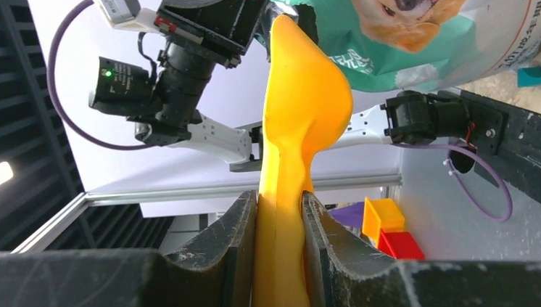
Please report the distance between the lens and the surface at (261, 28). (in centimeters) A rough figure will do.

37 cm.

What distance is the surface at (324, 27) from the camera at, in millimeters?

267 mm.

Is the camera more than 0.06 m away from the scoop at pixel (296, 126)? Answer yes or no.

Yes.

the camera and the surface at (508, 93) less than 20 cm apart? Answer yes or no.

No.

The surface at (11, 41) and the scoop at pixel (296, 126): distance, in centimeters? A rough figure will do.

266 cm.

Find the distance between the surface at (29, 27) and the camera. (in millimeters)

2201 mm.

